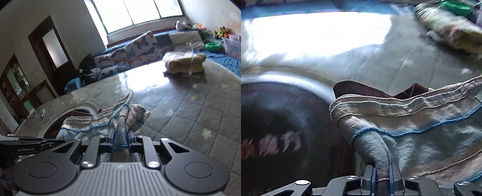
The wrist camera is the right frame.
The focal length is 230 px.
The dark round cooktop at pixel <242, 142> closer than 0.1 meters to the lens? no
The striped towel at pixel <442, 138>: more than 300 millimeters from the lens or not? no
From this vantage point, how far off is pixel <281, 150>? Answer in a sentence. From where the picture was taken, pixel <281, 150> is about 22.6 centimeters away.
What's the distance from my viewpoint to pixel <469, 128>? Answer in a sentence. In this image, the depth of pixel <469, 128> is roughly 20.4 centimeters.
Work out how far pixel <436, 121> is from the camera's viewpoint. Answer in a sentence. In this image, the depth of pixel <436, 121> is roughly 20.1 centimeters.
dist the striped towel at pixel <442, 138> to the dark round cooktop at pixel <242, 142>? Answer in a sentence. The segment joining the striped towel at pixel <442, 138> and the dark round cooktop at pixel <242, 142> has a length of 20.6 centimeters.
